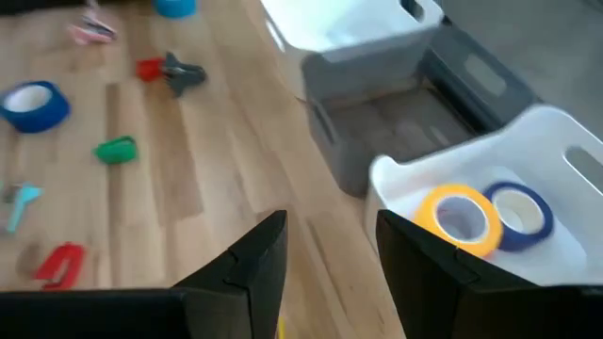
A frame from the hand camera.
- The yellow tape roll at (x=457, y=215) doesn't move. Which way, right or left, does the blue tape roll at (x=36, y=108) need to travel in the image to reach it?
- right
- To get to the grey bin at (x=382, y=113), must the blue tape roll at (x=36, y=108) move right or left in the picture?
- right
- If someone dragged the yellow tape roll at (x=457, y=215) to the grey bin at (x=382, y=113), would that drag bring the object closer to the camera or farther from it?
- farther
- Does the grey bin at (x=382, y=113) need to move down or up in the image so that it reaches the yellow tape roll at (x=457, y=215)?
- down
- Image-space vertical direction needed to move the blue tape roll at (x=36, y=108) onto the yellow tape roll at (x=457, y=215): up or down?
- down
